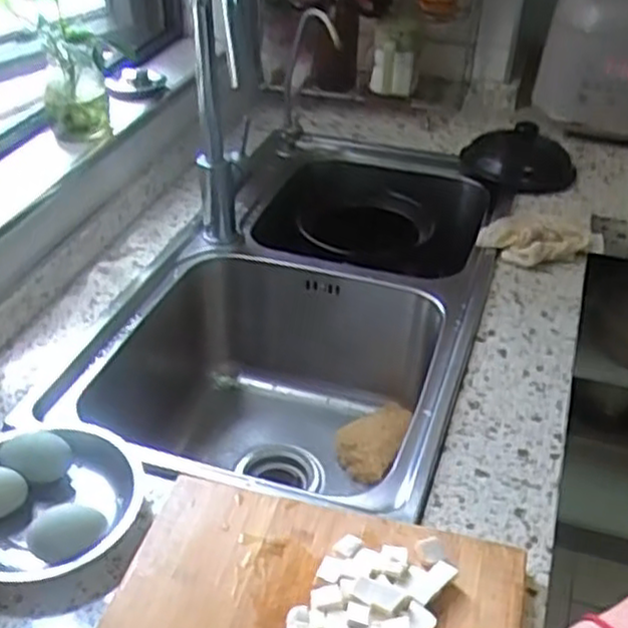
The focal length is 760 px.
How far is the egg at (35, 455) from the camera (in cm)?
65.7
